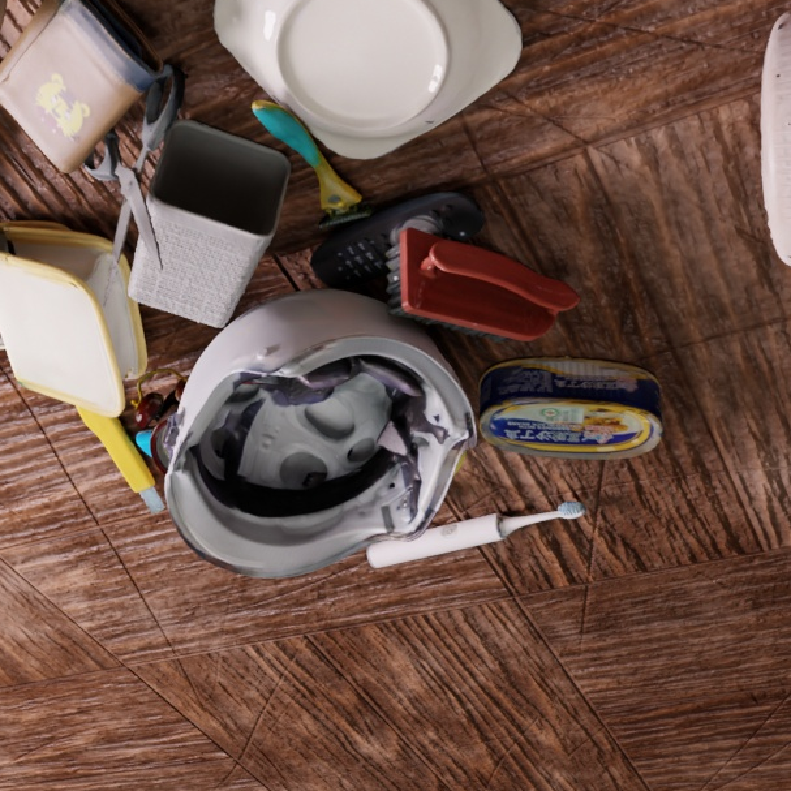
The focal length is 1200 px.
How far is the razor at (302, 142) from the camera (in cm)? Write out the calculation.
Opposite edges: (270, 100), (344, 223)
Physical size across the view ~ 10.0 cm
Size in pixels = sqrt((344 - 270)**2 + (223 - 100)**2) = 144 px
Distance from the camera = focal length * physical size / size in pixels = 1200 * 10.0 / 144 = 83.3 cm
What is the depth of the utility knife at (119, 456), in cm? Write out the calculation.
Opposite edges: (85, 409), (159, 513)
Physical size across the view ~ 12.0 cm
Size in pixels = sqrt((159 - 85)**2 + (513 - 409)**2) = 128 px
Distance from the camera = focal length * physical size / size in pixels = 1200 * 12.0 / 128 = 112.5 cm
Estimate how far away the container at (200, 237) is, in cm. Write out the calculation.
Opposite edges: (238, 136), (177, 316)
Physical size across the view ~ 13.7 cm
Size in pixels = sqrt((238 - 177)**2 + (316 - 136)**2) = 190 px
Distance from the camera = focal length * physical size / size in pixels = 1200 * 13.7 / 190 = 86.5 cm
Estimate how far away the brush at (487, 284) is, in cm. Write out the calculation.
Opposite edges: (396, 251), (578, 302)
Physical size across the view ~ 13.8 cm
Size in pixels = sqrt((578 - 396)**2 + (302 - 251)**2) = 189 px
Distance from the camera = focal length * physical size / size in pixels = 1200 * 13.8 / 189 = 87.6 cm
